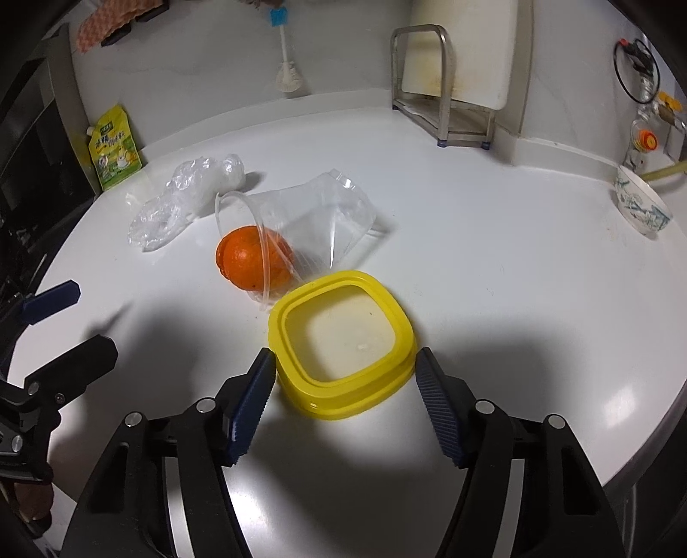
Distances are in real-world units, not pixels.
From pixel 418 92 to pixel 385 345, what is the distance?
38.3 centimetres

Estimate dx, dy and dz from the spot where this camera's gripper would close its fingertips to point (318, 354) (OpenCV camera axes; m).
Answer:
(-0.014, -0.005, 0.003)

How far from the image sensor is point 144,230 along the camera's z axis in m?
0.21

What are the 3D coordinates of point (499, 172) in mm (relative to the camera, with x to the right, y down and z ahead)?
(177, -138, 244)

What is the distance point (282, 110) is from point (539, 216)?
1.492 feet

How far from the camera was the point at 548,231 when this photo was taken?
0.592 feet

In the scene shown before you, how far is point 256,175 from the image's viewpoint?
0.864 feet

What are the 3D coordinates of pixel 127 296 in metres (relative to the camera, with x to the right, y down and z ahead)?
(-0.186, 0.003, 0.170)

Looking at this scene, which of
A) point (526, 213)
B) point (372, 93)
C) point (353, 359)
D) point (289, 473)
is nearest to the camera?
point (289, 473)

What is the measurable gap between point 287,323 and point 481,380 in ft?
0.34

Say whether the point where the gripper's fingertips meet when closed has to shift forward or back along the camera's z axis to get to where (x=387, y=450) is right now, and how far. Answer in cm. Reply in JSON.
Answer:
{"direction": "back", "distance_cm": 2.8}

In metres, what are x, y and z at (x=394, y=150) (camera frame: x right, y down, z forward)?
(0.059, -0.171, 0.279)

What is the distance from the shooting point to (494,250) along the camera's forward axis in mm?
170

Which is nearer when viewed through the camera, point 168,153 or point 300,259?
point 300,259

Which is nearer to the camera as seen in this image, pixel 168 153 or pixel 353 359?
pixel 353 359

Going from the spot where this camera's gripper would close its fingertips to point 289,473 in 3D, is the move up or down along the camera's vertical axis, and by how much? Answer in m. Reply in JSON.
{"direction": "down", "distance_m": 0.044}

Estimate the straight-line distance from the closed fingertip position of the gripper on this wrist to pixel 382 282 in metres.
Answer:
0.06

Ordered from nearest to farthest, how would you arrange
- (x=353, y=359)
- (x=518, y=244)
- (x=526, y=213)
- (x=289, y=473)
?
1. (x=289, y=473)
2. (x=353, y=359)
3. (x=518, y=244)
4. (x=526, y=213)

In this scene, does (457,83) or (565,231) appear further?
(457,83)

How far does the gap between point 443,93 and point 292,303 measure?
292 mm

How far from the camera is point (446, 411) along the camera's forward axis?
77 mm

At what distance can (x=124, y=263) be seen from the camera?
19.8 cm

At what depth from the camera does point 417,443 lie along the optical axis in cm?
10.1

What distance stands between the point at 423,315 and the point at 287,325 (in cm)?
7.3

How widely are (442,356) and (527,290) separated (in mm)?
81

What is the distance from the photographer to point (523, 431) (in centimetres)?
6.5

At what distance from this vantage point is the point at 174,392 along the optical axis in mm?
121
